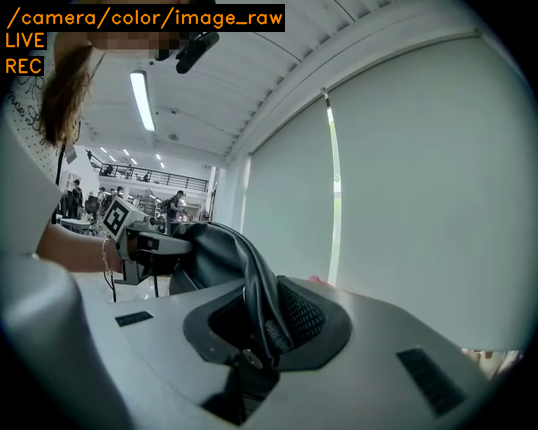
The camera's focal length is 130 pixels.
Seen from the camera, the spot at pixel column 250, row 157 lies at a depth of 2.40 m.
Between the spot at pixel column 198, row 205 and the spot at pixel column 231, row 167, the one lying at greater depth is the spot at pixel column 198, row 205.
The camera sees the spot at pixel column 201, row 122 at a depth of 1.83 m.
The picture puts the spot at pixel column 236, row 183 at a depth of 2.26 m.
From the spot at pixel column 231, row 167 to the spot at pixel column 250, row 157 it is 0.58 m.
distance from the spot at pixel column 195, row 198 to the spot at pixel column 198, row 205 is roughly 0.33 m
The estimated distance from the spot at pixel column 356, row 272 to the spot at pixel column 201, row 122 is 2.93 m.
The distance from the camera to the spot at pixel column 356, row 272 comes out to 0.66 m.
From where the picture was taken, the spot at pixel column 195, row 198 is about 4.51 m away.
